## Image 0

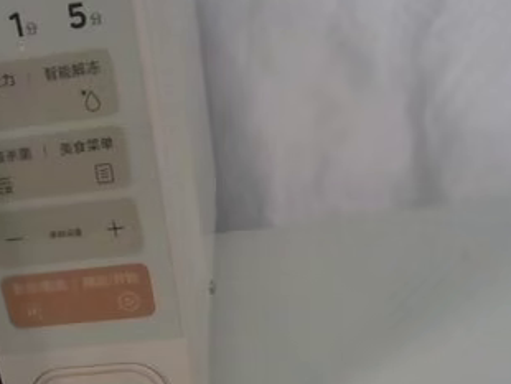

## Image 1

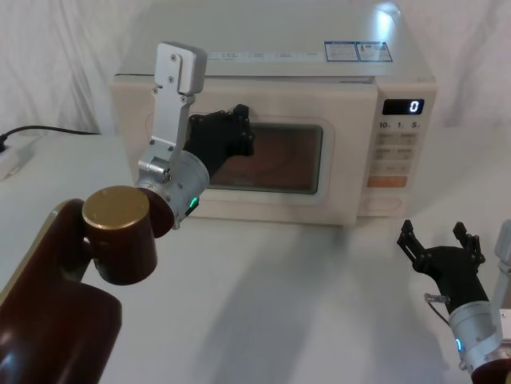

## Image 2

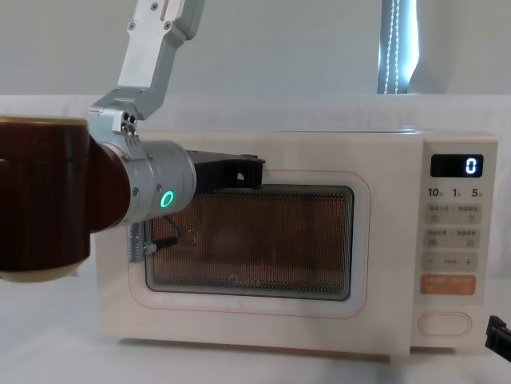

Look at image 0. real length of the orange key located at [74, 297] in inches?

2.3 inches.

